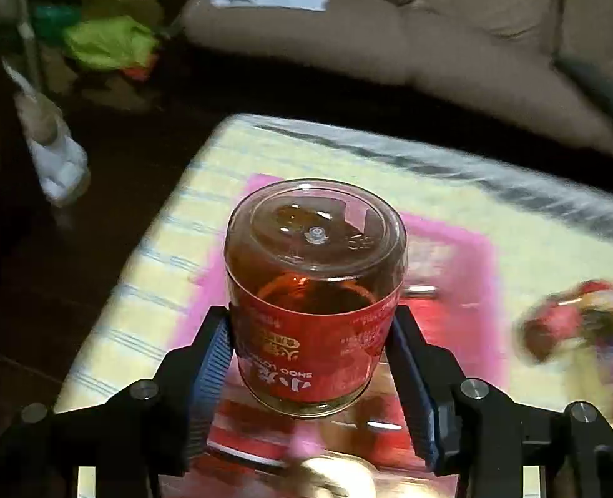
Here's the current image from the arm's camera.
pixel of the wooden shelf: no wooden shelf in view
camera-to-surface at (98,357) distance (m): 0.268
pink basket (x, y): (460,266)
